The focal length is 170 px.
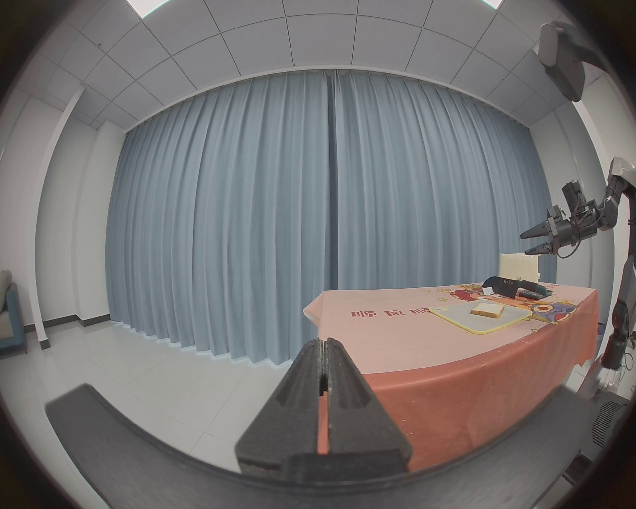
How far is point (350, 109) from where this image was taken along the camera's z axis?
4.175ft

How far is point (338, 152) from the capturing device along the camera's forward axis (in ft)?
3.98

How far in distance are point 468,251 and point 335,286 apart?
121.4 cm

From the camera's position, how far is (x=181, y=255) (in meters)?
1.29

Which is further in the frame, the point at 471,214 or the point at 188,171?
the point at 188,171

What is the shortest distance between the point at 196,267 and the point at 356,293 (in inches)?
52.36

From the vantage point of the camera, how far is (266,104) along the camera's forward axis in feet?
4.22

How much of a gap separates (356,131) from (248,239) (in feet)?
4.10

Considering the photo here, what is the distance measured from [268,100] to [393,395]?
2.08 meters

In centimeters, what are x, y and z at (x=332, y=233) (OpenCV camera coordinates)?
(10.4, -14.7, 125.0)

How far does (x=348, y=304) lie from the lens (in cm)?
54.3

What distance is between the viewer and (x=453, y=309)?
0.39 meters

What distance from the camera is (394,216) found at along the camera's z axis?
1.20 m

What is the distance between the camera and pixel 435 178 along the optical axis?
120.5 centimetres

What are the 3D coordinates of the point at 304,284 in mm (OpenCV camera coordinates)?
(-92, 221, 1235)

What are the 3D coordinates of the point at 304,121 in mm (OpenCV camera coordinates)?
(-109, -1122, 1249)

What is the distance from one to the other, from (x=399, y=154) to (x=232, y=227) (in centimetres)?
149.0

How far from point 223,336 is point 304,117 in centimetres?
200.9

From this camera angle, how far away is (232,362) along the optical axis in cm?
122.3
